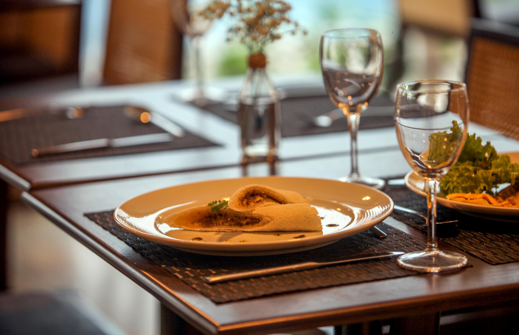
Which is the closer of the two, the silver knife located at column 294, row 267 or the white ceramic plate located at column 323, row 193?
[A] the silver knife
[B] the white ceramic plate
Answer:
A
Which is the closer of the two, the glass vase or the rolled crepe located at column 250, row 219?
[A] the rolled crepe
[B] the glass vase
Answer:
A
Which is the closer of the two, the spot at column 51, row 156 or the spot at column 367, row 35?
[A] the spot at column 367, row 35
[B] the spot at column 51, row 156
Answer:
A
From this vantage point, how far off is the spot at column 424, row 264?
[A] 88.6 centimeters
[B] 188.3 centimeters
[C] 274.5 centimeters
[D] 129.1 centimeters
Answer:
A
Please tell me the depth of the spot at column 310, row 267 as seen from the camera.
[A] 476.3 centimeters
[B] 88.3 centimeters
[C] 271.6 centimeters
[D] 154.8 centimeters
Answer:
B
